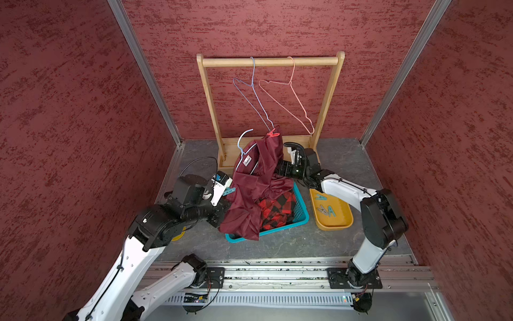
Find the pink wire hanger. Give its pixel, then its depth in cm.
(312, 134), 78.5 cm
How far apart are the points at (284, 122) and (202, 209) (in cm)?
79.5
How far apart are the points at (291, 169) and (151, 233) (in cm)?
55.7
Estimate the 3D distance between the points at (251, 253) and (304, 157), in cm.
46.6
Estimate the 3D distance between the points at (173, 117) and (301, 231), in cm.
93.7
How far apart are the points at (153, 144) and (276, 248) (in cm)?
79.3
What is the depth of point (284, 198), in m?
0.833
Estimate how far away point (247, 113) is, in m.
1.111
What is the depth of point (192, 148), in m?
1.198
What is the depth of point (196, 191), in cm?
45.1
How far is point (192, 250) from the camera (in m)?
0.821
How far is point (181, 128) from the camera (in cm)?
119.6
